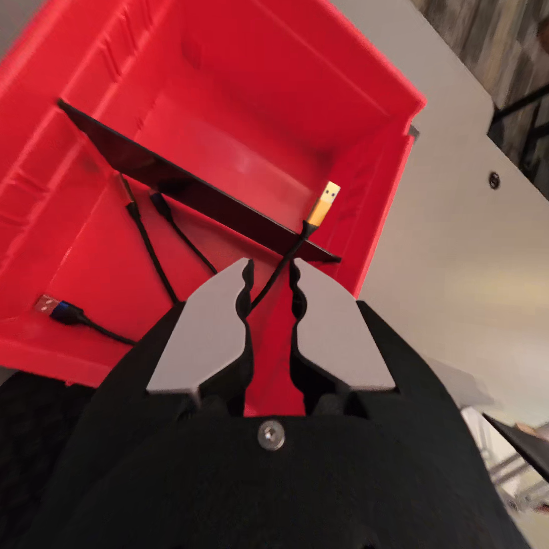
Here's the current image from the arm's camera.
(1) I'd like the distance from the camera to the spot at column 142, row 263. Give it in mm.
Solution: 205 mm
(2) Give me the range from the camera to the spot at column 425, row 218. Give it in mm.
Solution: 329 mm
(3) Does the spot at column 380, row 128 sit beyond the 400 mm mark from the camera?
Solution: no
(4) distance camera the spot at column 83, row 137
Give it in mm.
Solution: 151 mm
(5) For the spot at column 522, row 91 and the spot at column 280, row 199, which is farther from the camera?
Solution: the spot at column 522, row 91
